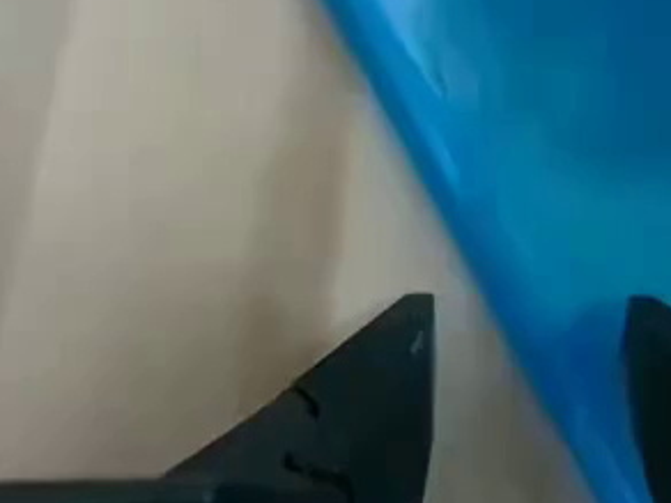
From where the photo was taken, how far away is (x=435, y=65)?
11.7 cm

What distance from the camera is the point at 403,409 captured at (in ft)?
0.263

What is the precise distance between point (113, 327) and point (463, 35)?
0.225 ft

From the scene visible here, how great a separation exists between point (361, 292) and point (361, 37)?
0.133 feet

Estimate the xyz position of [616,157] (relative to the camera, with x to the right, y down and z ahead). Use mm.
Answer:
(48, -16, 120)

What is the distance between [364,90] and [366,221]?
2.2 cm

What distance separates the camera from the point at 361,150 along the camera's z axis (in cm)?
11.8

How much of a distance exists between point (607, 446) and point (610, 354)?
0.014 metres

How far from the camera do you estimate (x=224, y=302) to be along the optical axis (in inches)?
4.39

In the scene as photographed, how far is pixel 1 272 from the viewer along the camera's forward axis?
0.108 meters

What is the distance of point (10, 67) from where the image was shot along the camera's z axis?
0.113 m

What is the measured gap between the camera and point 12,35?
114 mm

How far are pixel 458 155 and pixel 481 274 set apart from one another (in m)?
0.019

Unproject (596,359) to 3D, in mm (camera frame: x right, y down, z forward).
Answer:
(41, 17, 114)

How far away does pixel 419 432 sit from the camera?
0.090m

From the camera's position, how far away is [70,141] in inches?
4.42

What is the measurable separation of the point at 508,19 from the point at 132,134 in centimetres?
6.2

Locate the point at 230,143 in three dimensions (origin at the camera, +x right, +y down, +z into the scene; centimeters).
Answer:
(-1.5, -1.6, 11.6)
